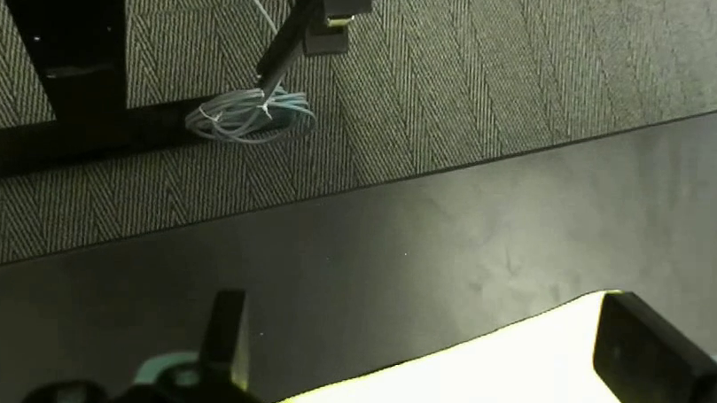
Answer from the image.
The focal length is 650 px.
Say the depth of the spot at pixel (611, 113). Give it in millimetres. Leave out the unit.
1207
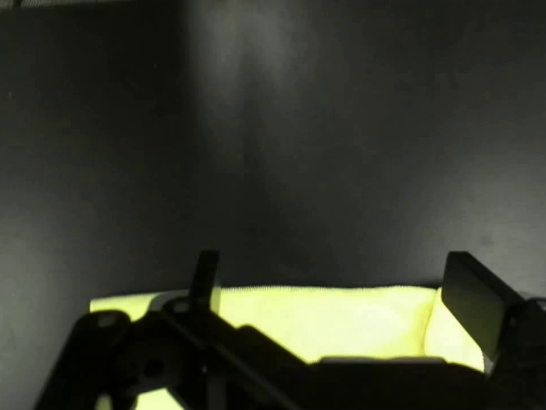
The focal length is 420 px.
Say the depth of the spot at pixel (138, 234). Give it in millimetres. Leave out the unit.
394
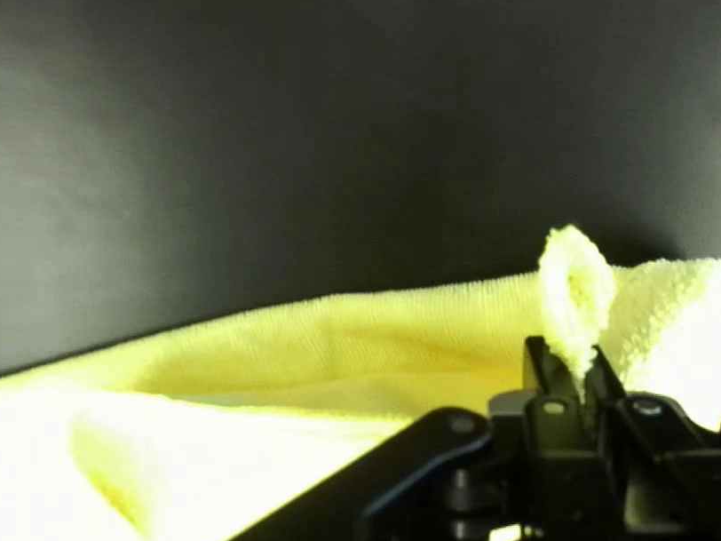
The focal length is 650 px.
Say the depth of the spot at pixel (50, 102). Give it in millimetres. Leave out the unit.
261
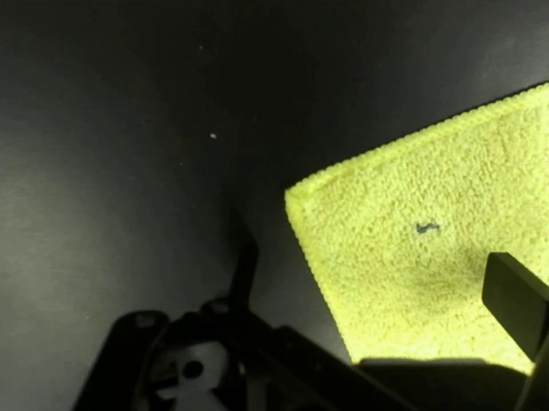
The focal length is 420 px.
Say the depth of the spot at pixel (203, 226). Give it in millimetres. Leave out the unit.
156
